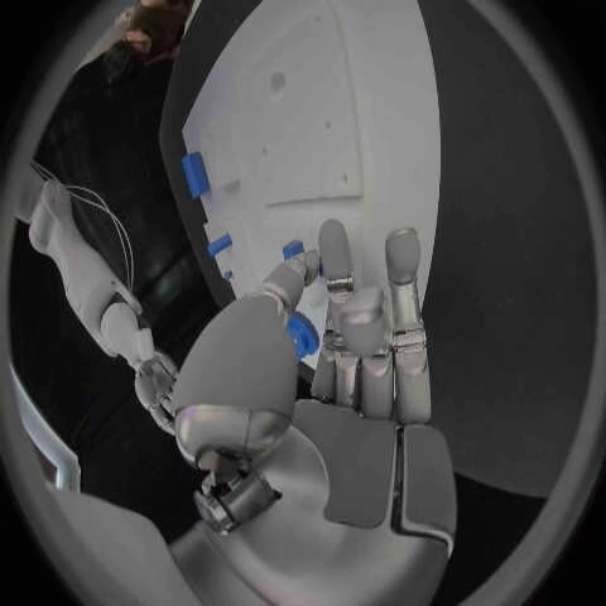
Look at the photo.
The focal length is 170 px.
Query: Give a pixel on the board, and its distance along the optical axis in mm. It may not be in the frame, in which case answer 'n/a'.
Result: x=328, y=126, 89 millimetres
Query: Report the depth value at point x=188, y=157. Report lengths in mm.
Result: 192 millimetres
